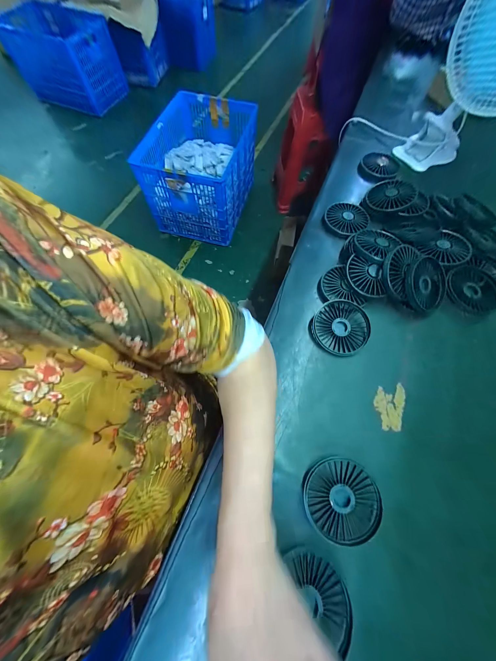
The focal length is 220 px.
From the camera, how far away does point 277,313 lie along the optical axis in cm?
36.3

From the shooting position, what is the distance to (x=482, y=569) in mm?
225

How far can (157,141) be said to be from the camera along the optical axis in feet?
3.442

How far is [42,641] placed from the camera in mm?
144

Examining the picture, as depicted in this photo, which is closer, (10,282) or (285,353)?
(10,282)

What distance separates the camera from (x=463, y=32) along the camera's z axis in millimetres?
373

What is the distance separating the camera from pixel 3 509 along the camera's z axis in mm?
113

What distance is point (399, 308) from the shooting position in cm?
35.5

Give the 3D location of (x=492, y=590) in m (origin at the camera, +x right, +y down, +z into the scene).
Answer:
(0.245, 0.261, 0.217)

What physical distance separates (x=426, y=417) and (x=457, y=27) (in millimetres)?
652

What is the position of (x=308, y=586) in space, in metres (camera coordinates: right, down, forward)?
(0.064, 0.267, 0.226)

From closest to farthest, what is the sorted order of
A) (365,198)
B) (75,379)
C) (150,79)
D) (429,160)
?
1. (75,379)
2. (365,198)
3. (429,160)
4. (150,79)

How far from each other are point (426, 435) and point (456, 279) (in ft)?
0.858

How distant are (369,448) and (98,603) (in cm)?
31.0

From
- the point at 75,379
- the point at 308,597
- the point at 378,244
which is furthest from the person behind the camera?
the point at 378,244

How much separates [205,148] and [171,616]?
159.3cm

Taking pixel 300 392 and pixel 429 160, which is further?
pixel 429 160

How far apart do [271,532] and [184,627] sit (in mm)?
162

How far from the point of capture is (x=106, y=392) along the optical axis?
15.4 cm

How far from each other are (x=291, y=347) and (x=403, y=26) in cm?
115.1

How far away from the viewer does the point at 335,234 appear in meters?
0.427

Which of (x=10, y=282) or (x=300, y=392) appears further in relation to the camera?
(x=300, y=392)

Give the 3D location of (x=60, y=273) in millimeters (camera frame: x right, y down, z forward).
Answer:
(-105, -32, 121)
